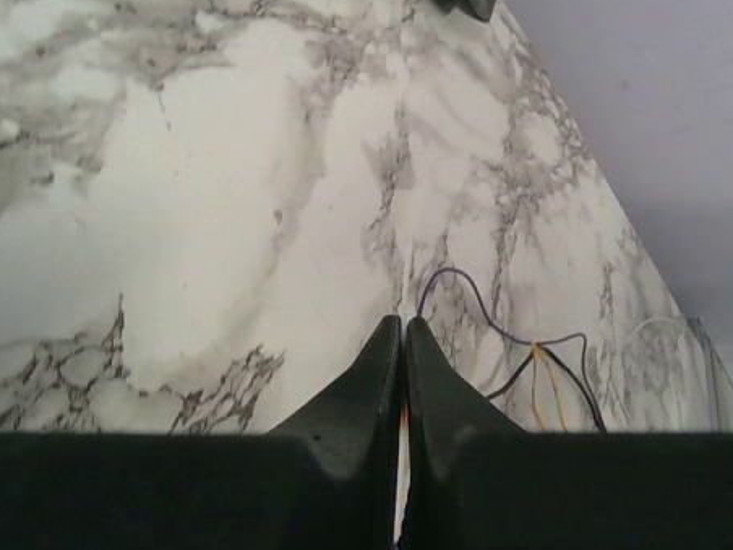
What's the distance from my viewpoint to the spot at 326,156?
About 28.0 centimetres.
What's the distance from my viewpoint to the spot at 240,544?
About 3.1 centimetres.
What's the distance from my viewpoint to the spot at 722,335?
About 80.2 centimetres.
What's the distance from my viewpoint to the spot at 216,18?
About 25.8 centimetres.
What's the distance from my viewpoint to the spot at 330,362?
About 23.2 centimetres.
What's the distance from my viewpoint to the spot at 377,111?
About 33.3 centimetres.
How far from the spot at 240,544 is the spot at 621,291?
About 58.1 centimetres.
how far is it the spot at 330,362 to the spot at 377,111
About 15.6 centimetres.
